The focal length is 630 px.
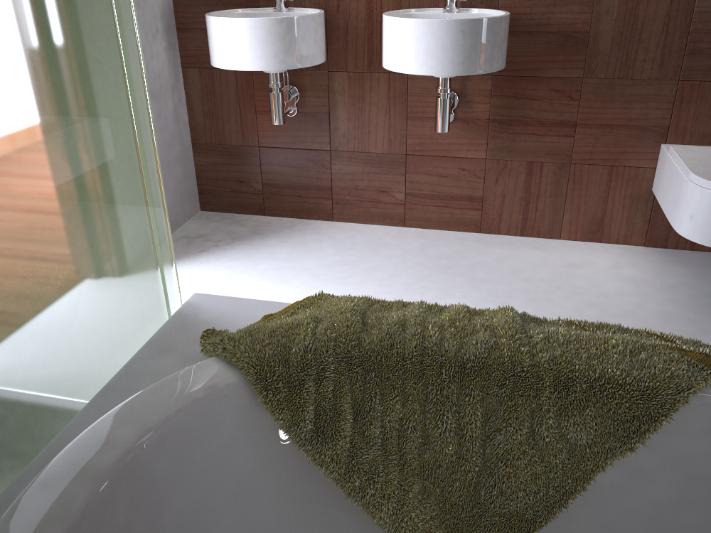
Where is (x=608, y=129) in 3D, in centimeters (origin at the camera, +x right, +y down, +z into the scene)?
(93, -50, 231)

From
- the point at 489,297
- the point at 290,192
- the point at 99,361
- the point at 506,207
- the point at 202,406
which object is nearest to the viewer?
the point at 202,406

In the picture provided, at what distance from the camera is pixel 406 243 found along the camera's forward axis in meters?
2.53

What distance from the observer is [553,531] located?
104 cm

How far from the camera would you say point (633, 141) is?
7.57 ft

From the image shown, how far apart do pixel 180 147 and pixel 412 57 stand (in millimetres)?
1149

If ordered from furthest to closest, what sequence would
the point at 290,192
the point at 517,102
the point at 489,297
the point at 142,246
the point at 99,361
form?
the point at 290,192, the point at 517,102, the point at 489,297, the point at 142,246, the point at 99,361

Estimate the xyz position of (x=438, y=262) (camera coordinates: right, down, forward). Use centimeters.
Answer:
(31, -1, 237)

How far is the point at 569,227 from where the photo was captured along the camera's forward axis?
2508 millimetres

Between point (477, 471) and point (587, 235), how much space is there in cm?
174

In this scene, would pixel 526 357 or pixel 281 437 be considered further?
pixel 281 437

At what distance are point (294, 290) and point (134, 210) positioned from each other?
3.84ft

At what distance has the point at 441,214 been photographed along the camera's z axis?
2.61 metres

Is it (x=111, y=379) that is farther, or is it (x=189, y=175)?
(x=189, y=175)

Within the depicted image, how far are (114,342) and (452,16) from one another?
1697 millimetres

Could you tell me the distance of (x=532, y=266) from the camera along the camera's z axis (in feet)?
7.65

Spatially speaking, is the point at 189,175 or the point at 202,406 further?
the point at 189,175

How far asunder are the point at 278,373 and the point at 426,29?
136 centimetres

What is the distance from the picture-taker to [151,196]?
1095 millimetres

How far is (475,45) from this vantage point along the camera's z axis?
1933 mm

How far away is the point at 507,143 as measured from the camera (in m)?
2.42

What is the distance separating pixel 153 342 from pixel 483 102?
1699mm

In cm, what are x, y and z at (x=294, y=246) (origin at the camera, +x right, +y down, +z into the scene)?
(-24, -8, 252)
